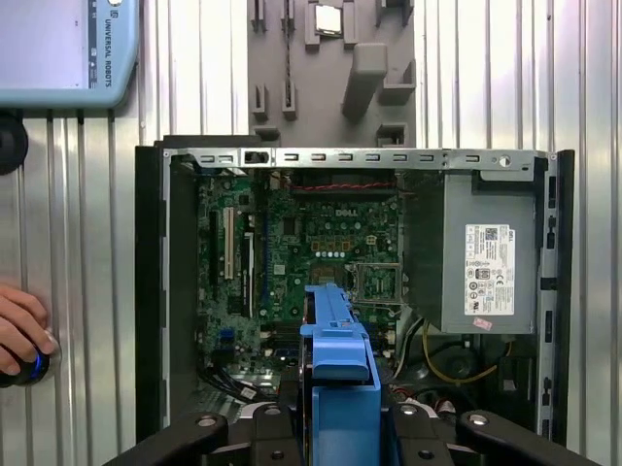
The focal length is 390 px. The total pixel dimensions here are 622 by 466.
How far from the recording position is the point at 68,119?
49.0 centimetres

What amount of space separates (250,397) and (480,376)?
0.25 metres

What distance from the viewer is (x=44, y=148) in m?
0.49

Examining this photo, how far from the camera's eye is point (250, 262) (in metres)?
0.40

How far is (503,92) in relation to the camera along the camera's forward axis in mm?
484

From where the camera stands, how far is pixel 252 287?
1.311ft

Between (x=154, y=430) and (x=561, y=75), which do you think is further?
(x=561, y=75)

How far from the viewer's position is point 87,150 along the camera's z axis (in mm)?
491

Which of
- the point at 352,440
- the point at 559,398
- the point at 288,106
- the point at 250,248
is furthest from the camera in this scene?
the point at 288,106

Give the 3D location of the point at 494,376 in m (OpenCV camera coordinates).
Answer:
(0.203, 0.152, 0.418)

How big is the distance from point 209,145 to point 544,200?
11.27 inches

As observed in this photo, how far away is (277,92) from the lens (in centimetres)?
47.9

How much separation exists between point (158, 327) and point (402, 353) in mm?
288

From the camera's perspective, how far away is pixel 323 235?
46.9cm

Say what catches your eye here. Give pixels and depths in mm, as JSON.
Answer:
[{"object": "motherboard", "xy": [292, 252], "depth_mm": 470}, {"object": "disk", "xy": [339, 364], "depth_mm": 122}, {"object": "power supply", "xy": [487, 262], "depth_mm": 327}]

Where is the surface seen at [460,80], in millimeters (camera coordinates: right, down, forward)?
(192, -199, 485)

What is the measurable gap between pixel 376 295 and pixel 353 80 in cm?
24.6
